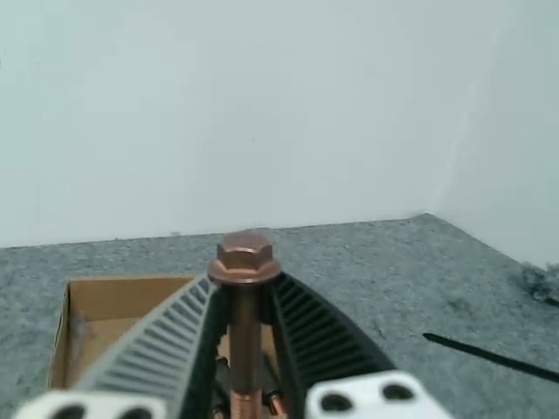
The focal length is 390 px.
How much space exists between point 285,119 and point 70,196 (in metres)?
0.311

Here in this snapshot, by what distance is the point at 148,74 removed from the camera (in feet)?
1.572

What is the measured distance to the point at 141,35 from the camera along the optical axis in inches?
17.97

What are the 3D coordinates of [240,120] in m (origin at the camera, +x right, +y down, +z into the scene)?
(-0.056, -0.131, 0.558)

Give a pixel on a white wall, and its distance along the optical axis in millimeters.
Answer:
(262, 105), 560 millimeters

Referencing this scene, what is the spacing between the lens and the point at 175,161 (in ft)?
1.788

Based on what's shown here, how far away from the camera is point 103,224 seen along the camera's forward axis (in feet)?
1.783

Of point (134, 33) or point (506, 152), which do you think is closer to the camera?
point (134, 33)

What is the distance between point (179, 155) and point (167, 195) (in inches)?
2.40

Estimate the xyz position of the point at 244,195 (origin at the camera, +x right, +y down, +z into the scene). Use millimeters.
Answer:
(-57, -28, 618)

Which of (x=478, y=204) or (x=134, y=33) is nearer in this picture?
(x=134, y=33)

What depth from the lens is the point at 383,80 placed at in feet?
2.078

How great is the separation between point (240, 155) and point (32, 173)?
0.264 metres

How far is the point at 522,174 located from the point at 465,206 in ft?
0.422

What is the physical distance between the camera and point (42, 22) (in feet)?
1.350

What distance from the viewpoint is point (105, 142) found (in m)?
0.494

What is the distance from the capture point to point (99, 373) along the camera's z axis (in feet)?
0.260

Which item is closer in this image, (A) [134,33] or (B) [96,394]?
(B) [96,394]
